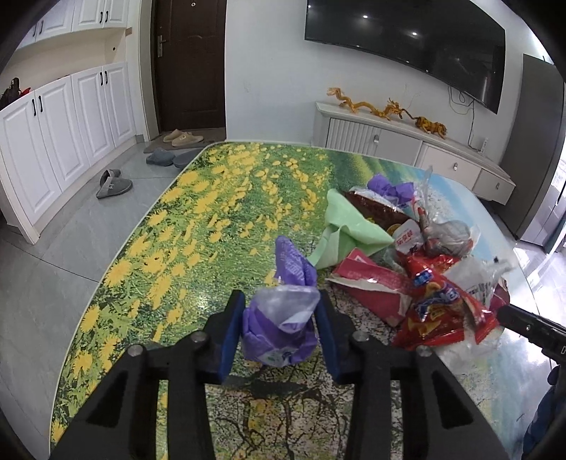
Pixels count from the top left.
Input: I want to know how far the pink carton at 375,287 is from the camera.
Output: Roughly 14.1 cm.
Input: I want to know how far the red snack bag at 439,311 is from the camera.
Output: Roughly 11.1 cm.
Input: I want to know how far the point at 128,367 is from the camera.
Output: Roughly 5.2 cm.
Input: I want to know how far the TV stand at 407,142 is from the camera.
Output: Roughly 100.6 cm.
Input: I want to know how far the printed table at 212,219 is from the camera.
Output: Roughly 22.9 cm.
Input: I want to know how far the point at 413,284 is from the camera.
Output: Roughly 11.5 cm.
